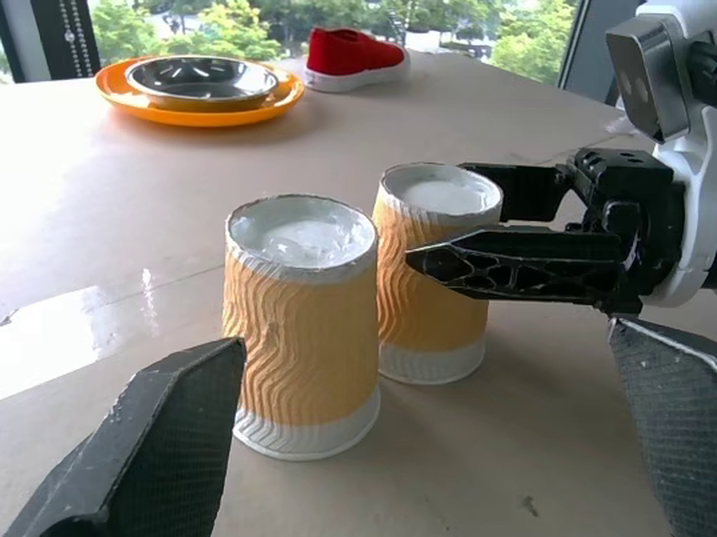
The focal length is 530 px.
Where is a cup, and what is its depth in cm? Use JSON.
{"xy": [303, 252], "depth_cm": 18.7}
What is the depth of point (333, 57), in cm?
58.4
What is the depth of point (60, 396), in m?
0.230
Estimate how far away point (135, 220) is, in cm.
36.0
